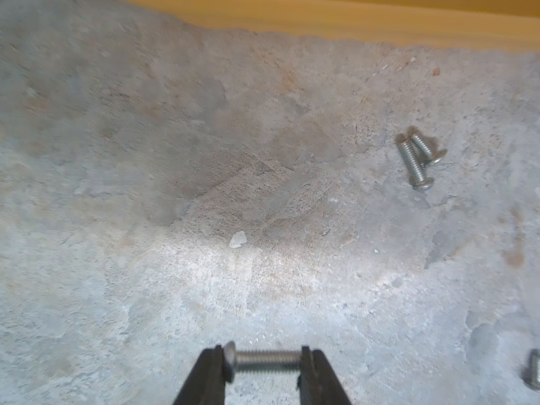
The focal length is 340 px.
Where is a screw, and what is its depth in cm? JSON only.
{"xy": [421, 181], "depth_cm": 15.3}
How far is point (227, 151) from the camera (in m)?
0.154
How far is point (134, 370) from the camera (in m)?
0.169
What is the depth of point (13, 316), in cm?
16.5
